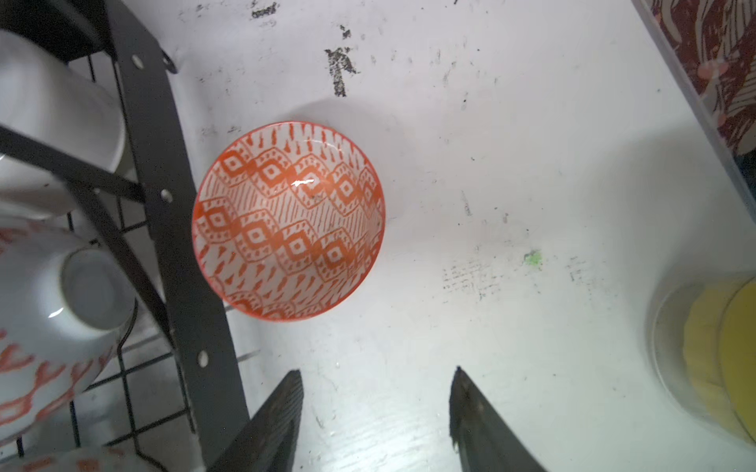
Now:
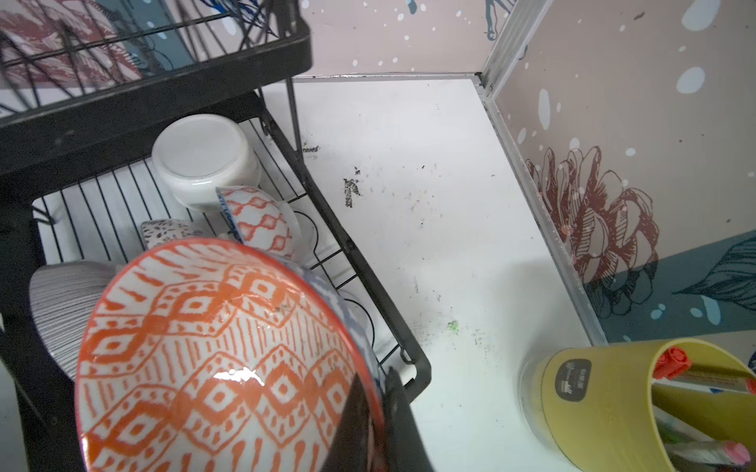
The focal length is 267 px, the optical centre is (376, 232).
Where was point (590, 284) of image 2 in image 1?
[750, 156]
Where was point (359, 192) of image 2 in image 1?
[354, 69]
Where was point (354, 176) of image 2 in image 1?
[343, 42]
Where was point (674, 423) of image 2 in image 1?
out of view
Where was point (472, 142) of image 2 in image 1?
out of view
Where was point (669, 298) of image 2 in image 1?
out of view
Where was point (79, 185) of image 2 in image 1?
out of view
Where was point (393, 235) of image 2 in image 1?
[418, 128]
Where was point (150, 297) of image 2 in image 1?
moved
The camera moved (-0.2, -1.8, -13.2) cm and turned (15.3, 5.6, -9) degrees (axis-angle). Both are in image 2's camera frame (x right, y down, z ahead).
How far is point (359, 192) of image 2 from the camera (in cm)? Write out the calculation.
Match in image 1: (354, 69)
Lens distortion: small, but non-square pixels can throw off triangulation
Estimated depth: about 39.9 cm
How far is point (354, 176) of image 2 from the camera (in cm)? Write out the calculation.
Match in image 1: (343, 42)
Lens distortion: small, but non-square pixels can throw off triangulation
Estimated depth: about 40.9 cm
